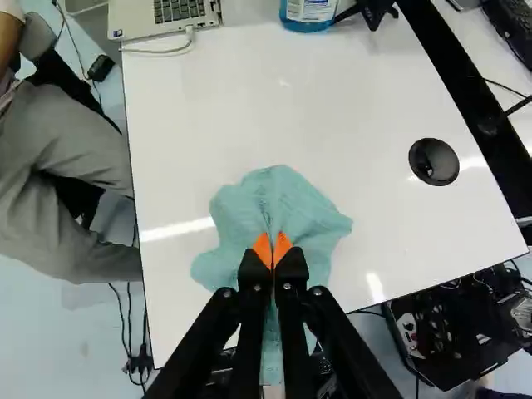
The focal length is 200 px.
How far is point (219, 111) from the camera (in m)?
0.352
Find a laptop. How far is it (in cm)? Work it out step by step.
Location: (134, 18)
Edge pixels: (108, 20), (220, 20)
Apparent size = 220 - 108 = 112 px
Physical size ~ 22.2 cm
Depth = focal length * physical size / apparent size = 200 * 22.2 / 112 = 39.6 cm
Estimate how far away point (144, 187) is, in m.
0.316
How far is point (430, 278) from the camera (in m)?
0.290
